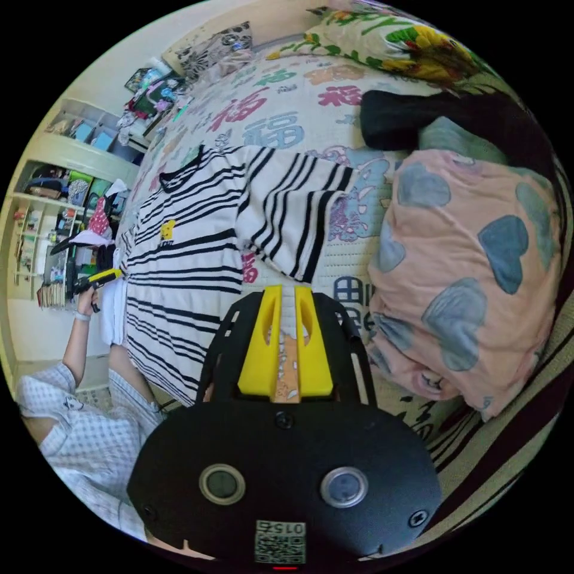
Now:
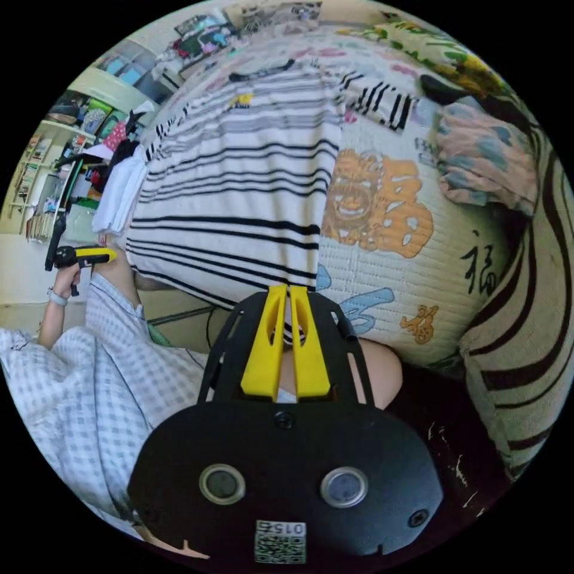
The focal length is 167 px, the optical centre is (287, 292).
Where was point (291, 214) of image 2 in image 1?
hidden
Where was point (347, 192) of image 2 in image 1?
hidden
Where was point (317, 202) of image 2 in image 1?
hidden
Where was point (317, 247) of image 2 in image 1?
hidden
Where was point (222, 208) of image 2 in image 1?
[180, 367]
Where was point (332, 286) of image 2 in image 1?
hidden
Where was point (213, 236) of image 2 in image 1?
[182, 385]
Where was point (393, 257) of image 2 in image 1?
hidden
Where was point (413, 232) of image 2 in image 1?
hidden
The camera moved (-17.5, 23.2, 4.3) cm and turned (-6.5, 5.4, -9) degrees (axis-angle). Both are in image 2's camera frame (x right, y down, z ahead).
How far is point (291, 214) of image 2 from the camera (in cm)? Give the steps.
Match in image 1: hidden, so can't triangulate
Depth by eye ≈ 22.2 cm
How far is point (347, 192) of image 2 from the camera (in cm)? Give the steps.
Match in image 1: hidden, so can't triangulate
Depth by eye ≈ 20.0 cm
